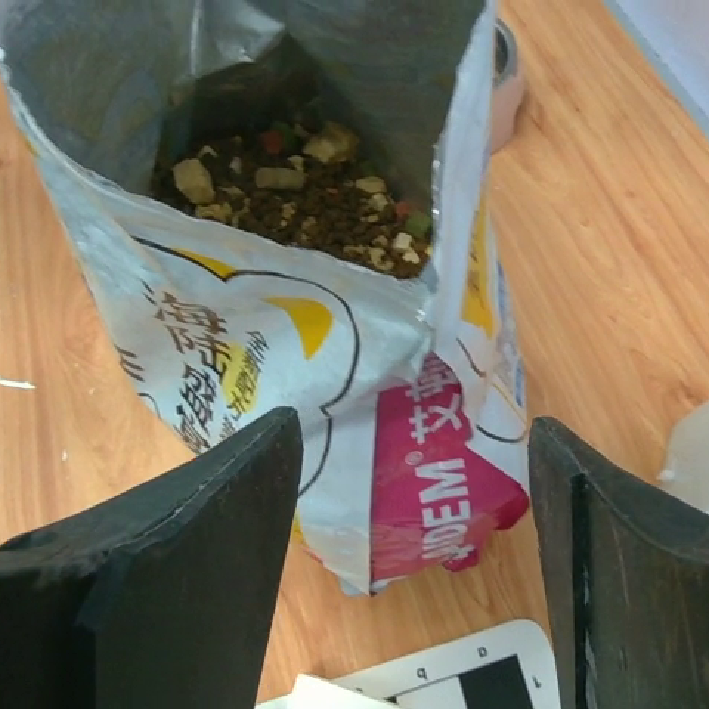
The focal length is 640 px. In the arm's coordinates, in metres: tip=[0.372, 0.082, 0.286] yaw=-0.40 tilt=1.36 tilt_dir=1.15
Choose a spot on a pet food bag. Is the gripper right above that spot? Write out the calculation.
Pet food bag: at (254, 325)
Where the gripper would land: (395, 549)
Error right in the picture ≈ -0.045 m
Error up in the picture ≈ 0.036 m
Picture right, in the arm's axes = (cos(yaw), sin(yaw)) = (cos(-0.40), sin(-0.40)) = (0.921, -0.389)
Picture up, in the arm's axes = (-sin(yaw), cos(yaw)) = (0.389, 0.921)
Move = error right · picture right + error up · picture up = -0.045 · (0.921, -0.389) + 0.036 · (0.389, 0.921) = (-0.027, 0.051) m
Target = tip + move = (0.372, 0.082) + (-0.027, 0.051) = (0.345, 0.133) m
Distance to move = √((-0.027)² + 0.051²) = 0.058 m
Lined up (within 0.02 m)? 0.058 ≥ 0.02, so no
